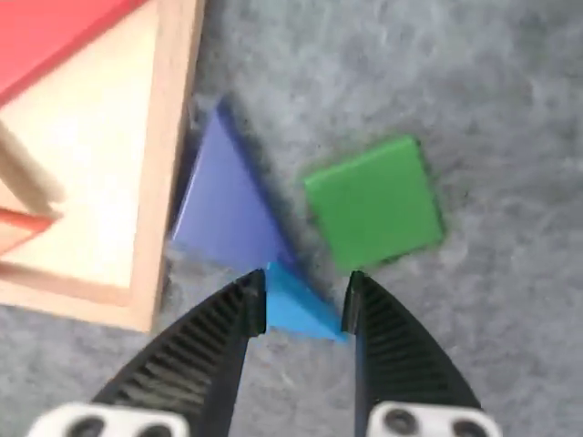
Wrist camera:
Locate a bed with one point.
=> I can't see the bed here.
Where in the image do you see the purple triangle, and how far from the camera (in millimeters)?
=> x=228, y=205, 131 millimetres
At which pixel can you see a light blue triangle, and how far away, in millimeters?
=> x=295, y=306, 137 millimetres
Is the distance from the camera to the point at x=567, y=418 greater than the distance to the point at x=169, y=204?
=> yes
